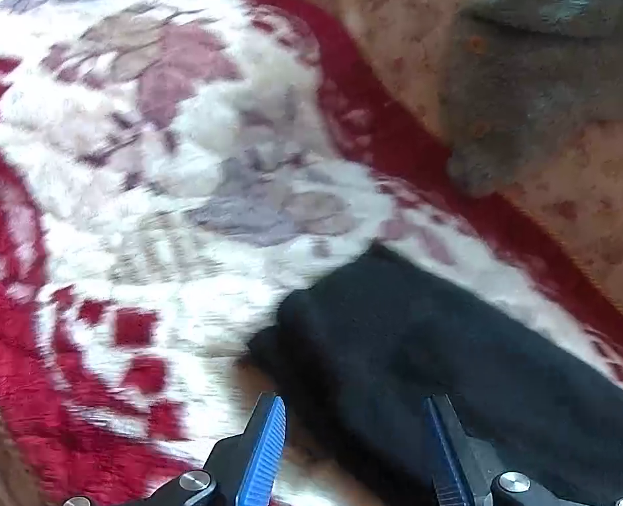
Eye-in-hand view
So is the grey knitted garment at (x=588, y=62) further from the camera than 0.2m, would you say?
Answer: Yes
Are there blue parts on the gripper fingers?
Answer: Yes, blue inner pads
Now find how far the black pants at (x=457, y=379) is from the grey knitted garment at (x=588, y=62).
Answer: 0.431m
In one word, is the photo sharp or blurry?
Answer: Blurry
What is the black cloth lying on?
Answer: The black cloth is lying on a white and red blanket with a floral pattern.
